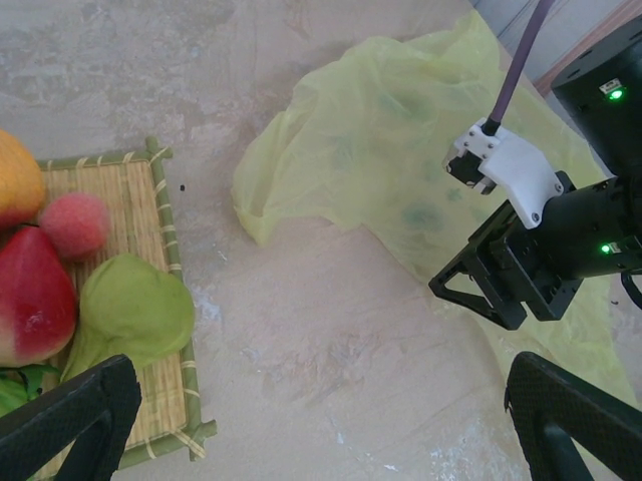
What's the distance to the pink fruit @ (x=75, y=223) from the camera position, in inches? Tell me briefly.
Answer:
Relative to the camera, the pink fruit @ (x=75, y=223) sits at a depth of 9.2 inches.
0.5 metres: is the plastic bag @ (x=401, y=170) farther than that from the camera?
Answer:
No
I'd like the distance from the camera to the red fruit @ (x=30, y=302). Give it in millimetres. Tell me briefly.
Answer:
The red fruit @ (x=30, y=302) is at a depth of 194 millimetres.
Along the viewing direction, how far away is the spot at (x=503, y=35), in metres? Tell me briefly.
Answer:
The distance between the lens and the spot at (x=503, y=35) is 0.657 metres.
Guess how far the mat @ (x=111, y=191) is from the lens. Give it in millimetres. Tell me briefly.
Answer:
Relative to the camera, the mat @ (x=111, y=191) sits at a depth of 283 millimetres.
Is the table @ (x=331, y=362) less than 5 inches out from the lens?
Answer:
No
